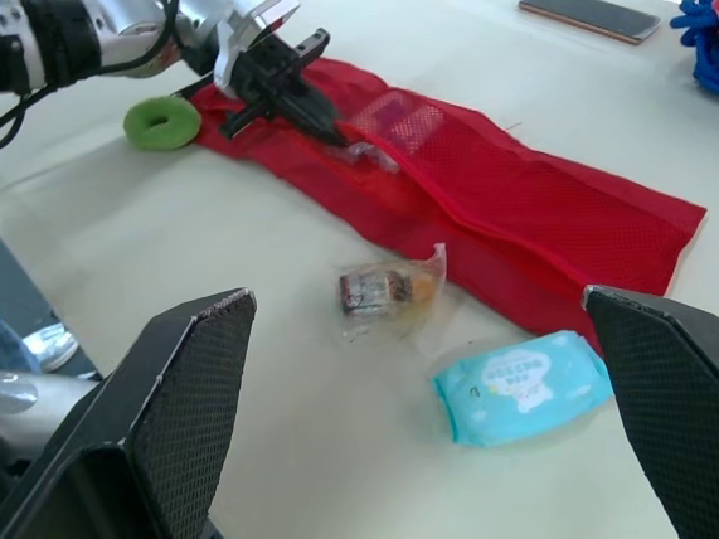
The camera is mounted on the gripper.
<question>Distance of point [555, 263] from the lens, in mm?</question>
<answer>328 millimetres.</answer>
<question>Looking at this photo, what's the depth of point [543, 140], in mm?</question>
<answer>434 millimetres.</answer>
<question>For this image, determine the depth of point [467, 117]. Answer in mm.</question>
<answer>438 millimetres.</answer>
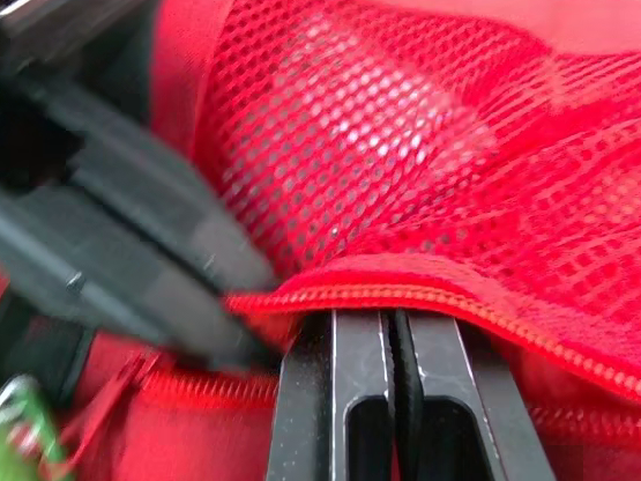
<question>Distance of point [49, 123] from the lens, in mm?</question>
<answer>80 millimetres.</answer>
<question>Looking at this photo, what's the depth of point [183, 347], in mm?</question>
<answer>73 millimetres.</answer>
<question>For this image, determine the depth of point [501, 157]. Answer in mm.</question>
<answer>117 millimetres.</answer>
